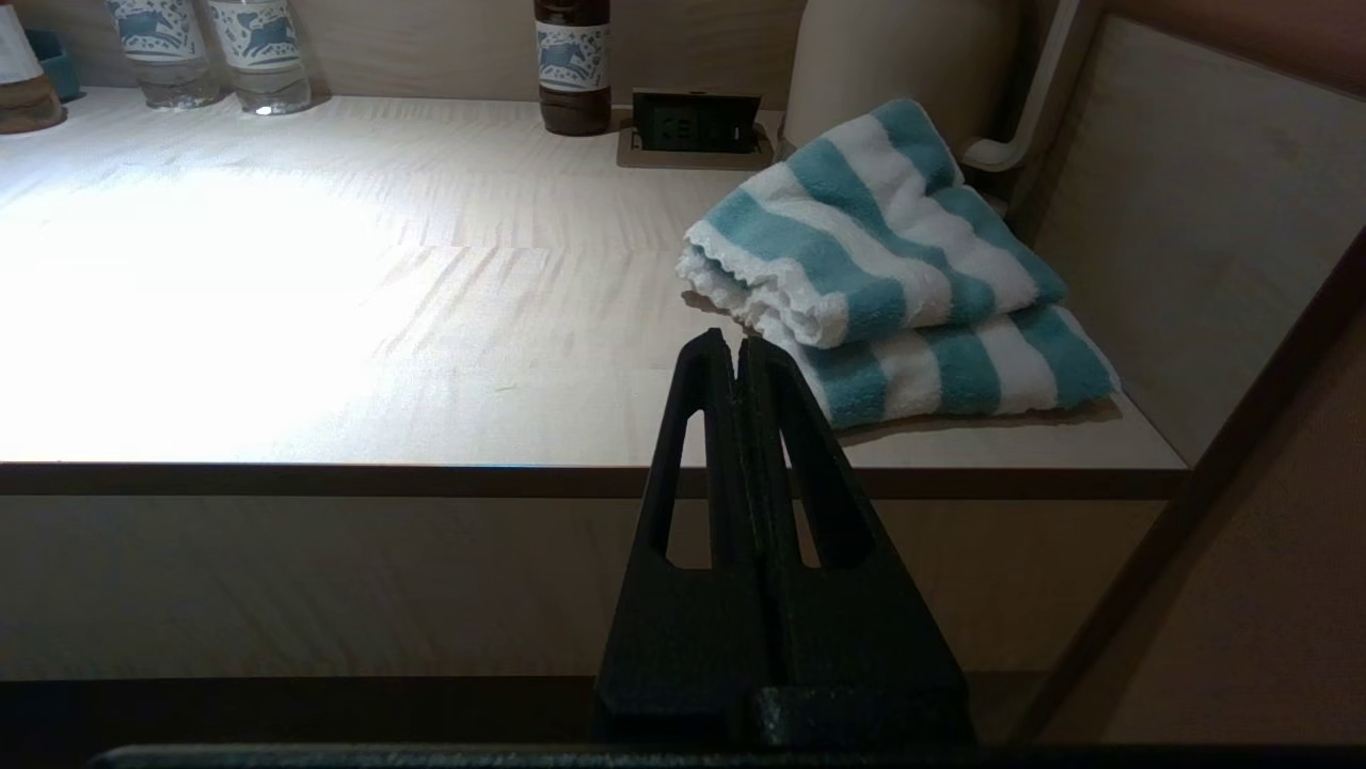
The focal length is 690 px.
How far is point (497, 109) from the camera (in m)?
0.677
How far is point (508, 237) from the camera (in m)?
0.460
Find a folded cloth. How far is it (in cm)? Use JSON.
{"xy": [885, 268], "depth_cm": 31.7}
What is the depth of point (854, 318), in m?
0.293
